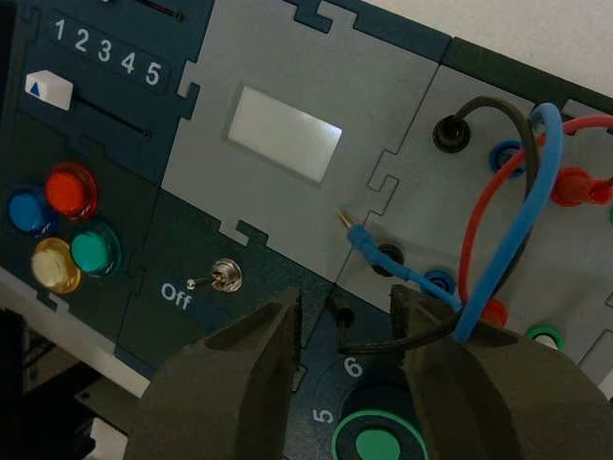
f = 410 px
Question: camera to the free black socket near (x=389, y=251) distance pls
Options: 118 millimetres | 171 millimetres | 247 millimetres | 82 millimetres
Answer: 171 millimetres

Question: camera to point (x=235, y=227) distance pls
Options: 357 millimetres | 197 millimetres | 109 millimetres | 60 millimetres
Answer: 197 millimetres

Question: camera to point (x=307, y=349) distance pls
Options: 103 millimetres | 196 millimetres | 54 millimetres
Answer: 196 millimetres

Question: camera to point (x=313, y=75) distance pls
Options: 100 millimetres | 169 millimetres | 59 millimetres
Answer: 169 millimetres

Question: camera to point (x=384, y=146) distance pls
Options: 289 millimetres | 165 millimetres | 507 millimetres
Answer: 165 millimetres

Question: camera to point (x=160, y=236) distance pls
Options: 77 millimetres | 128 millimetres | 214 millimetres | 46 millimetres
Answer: 214 millimetres

